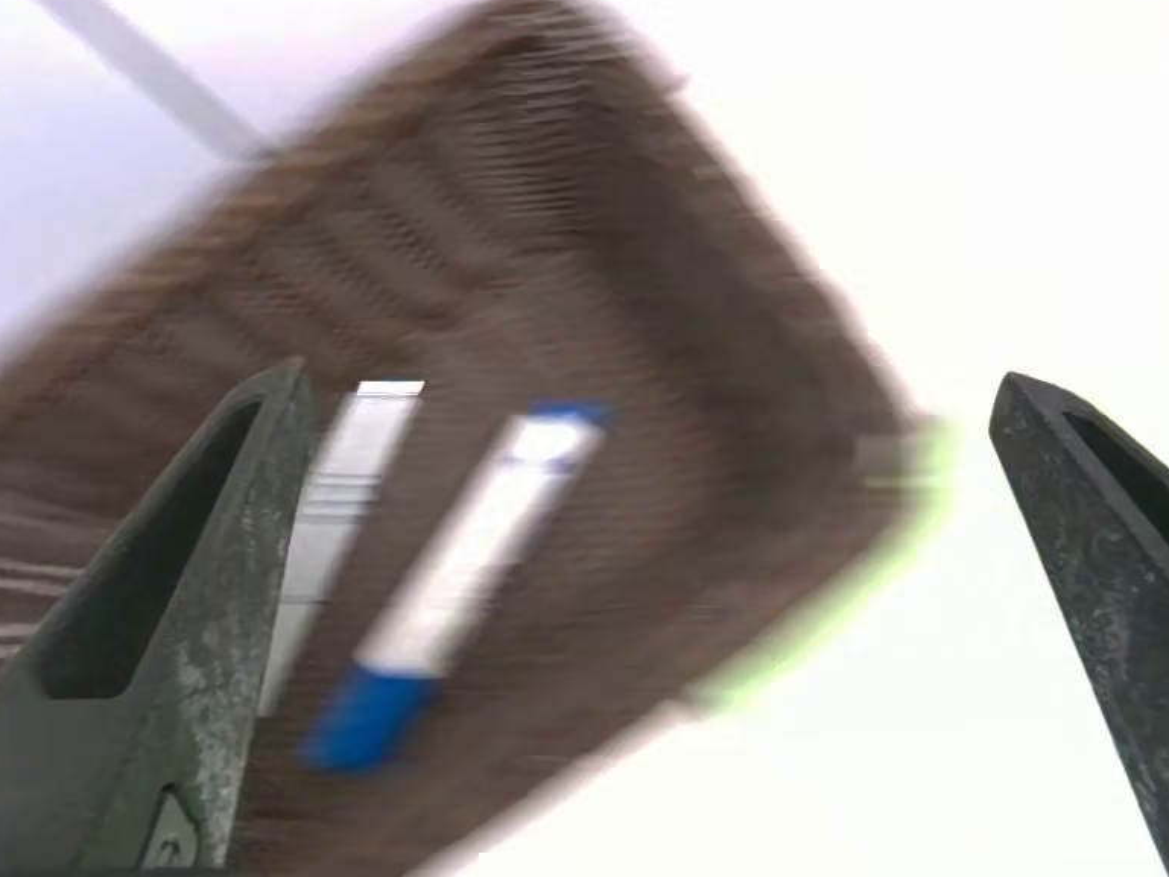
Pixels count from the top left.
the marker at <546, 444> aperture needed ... 1.2 inches
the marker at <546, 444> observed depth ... 14.0 inches
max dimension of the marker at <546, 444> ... 6.1 inches
